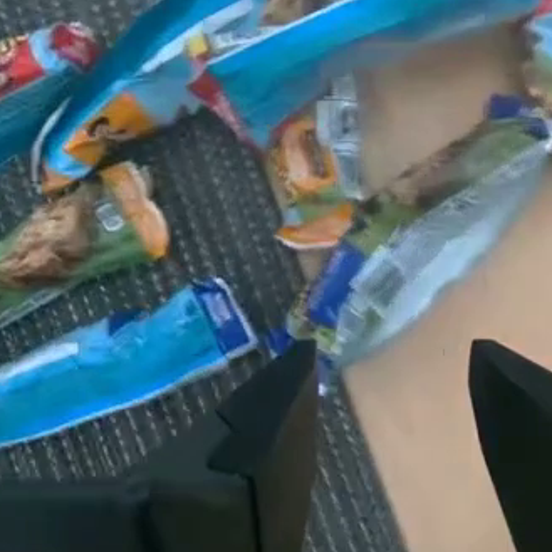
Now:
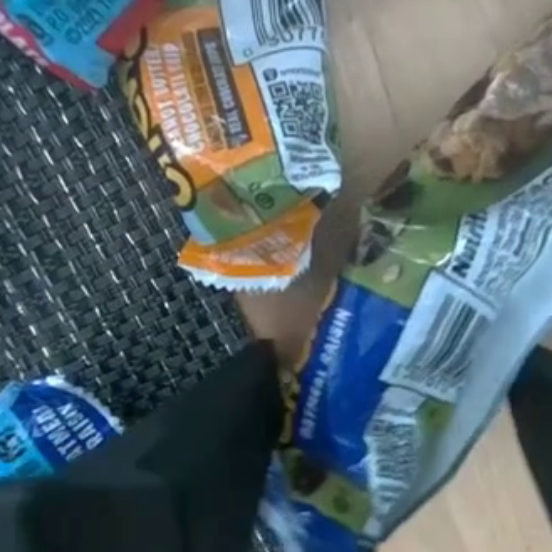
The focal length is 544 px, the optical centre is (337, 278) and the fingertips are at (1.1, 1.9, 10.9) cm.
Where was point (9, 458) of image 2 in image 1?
[189, 314]
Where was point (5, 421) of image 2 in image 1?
[189, 297]
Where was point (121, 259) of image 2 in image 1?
[244, 235]
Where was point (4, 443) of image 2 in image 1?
[187, 307]
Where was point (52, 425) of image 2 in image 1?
[209, 302]
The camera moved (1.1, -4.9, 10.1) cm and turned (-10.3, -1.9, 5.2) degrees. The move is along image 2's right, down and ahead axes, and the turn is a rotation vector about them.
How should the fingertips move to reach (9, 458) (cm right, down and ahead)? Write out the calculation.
In image 1: (189, 314)
Lens distortion: small
Corrected for the turn = (189, 314) rotated by (10.3, 1.9, -5.2) degrees = (207, 229)
Disparity in y = 229 - 458 = -229 px
Pixels from centre = 229 - 278 = -49 px
Depth = (focal length * move down - pixels from centre * move ahead) / disparity = (544 * (-4.9) - (-49) * 10.1) / (-229) = (-2665.6 - (-494.9)) / (-229) = -2170.7 / (-229) = 9.5 cm
Right of the camera = (x - centre x) * depth / focal length = (9 - 337) * 9.5 / 544 = -5.7 cm
Down from the camera = (y - centre y) * depth / focal length = (458 - 278) * 9.5 / 544 = 3.1 cm
From the fingertips = (right, down, depth) - fingertips = (-5.7, 3.1, 9.5) - (1.1, 1.9, 10.9) = (-6.8, 1.2, -1.4) cm
Between the fingers? no
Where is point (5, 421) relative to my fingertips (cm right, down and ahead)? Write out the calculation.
In image 1: (189, 297)
Lens distortion: small
Corrected for the turn = (189, 297) rotated by (10.3, 1.9, -5.2) degrees = (205, 212)
Disparity in y = 212 - 421 = -209 px
Pixels from centre = 212 - 278 = -66 px
Depth = (focal length * move down - pixels from centre * move ahead) / disparity = (544 * (-4.9) - (-66) * 10.1) / (-209) = (-2665.6 - (-666.6)) / (-209) = -1999 / (-209) = 9.6 cm
Right of the camera = (x - centre x) * depth / focal length = (5 - 337) * 9.6 / 544 = -5.9 cm
Down from the camera = (y - centre y) * depth / focal length = (421 - 278) * 9.6 / 544 = 2.5 cm
From the fingertips = (right, down, depth) - fingertips = (-5.9, 2.5, 9.6) - (1.1, 1.9, 10.9) = (-7.0, 0.6, -1.3) cm
Between the fingers? no
